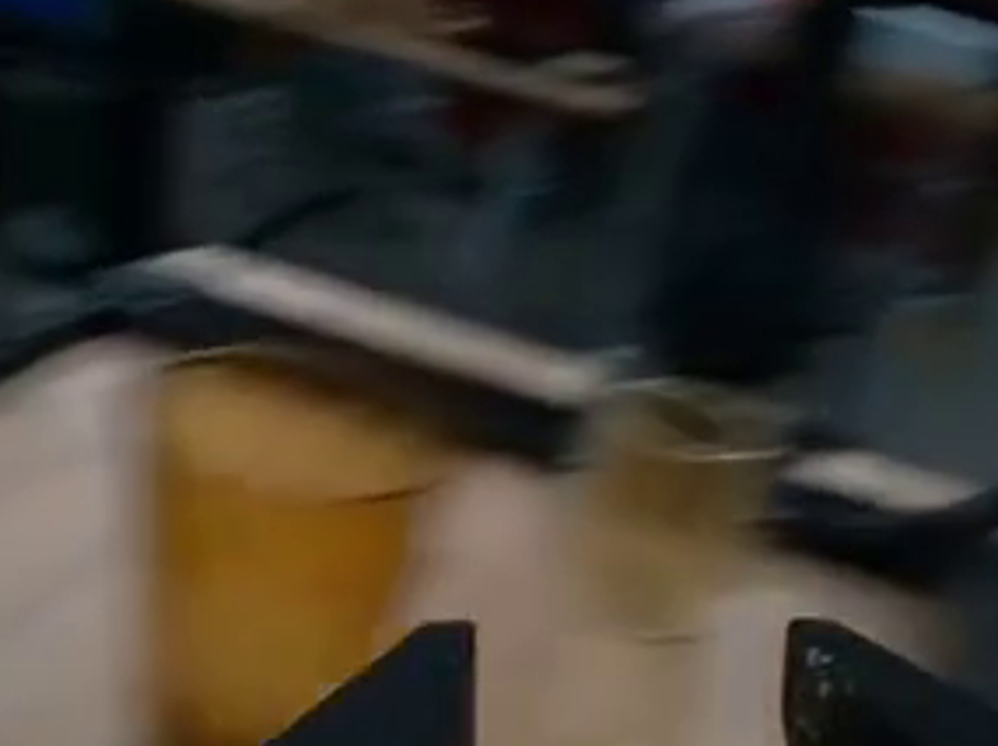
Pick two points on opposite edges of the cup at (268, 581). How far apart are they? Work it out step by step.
Actual span ≈ 6.8 cm
Edges: (148, 581), (400, 581)
Span in pixels = 400 - 148 = 252 px
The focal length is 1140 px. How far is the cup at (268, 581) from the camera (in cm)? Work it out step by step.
Distance = focal length * actual span / span in pixels = 1140 * 6.8 / 252 = 30.8 cm
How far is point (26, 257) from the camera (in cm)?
286.1
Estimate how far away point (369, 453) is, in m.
0.340
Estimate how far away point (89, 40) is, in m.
2.837
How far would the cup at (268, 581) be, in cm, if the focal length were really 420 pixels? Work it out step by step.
Distance = focal length * actual span / span in pixels = 420 * 6.8 / 252 = 11.3 cm
